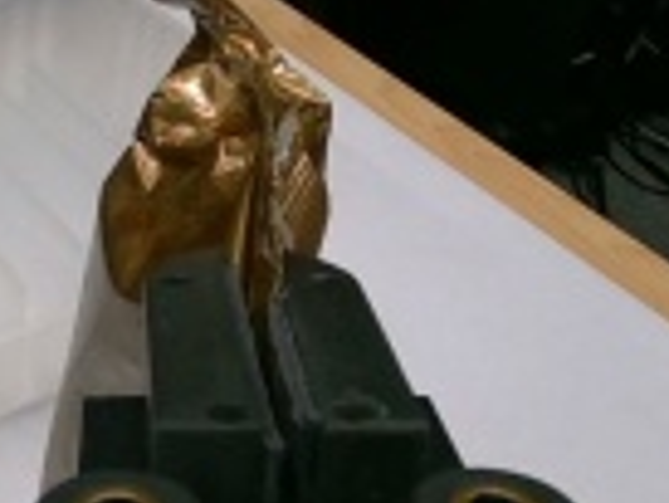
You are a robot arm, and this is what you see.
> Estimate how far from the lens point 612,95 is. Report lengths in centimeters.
182.5 cm
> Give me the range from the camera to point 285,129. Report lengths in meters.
0.119 m
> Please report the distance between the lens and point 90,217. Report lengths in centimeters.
46.3 cm
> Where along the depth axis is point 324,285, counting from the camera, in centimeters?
10.2 cm
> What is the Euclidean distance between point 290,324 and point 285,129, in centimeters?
3.3 cm
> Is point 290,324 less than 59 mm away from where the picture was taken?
nope
